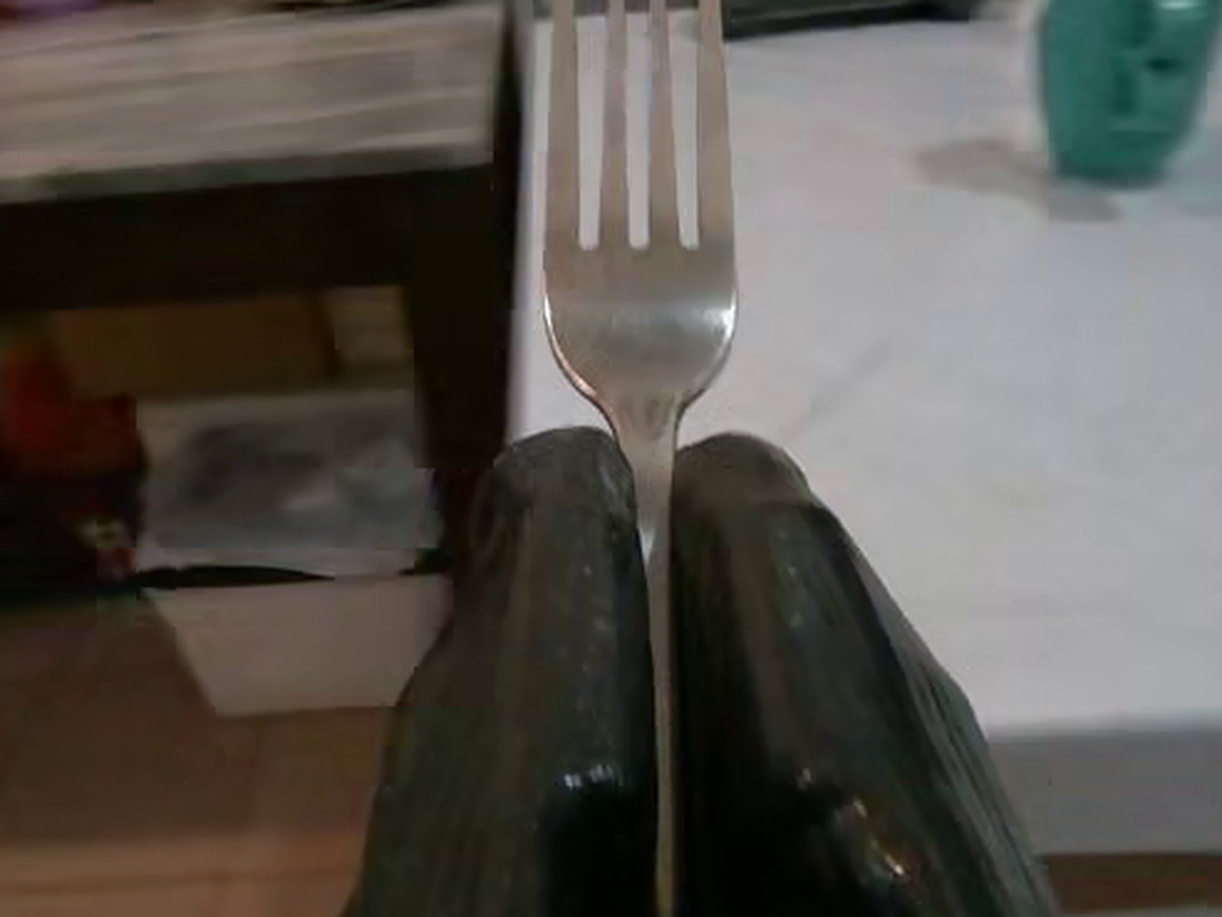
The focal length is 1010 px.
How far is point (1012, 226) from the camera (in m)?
0.42
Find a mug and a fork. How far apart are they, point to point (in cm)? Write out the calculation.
Mug: pixel (1143, 1), depth ~ 38.1 cm
Fork: pixel (640, 318), depth ~ 11.8 cm
Offset in the image plane ~ 25.2 cm
Depth offset = 38.1 - 11.8 = 26.3 cm
Straight-line distance = sqrt(offset in the image plane**2 + depth offset**2) = sqrt(25.2**2 + 26.3**2) = 36.4 cm
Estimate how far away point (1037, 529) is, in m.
0.25
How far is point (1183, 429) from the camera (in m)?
0.28
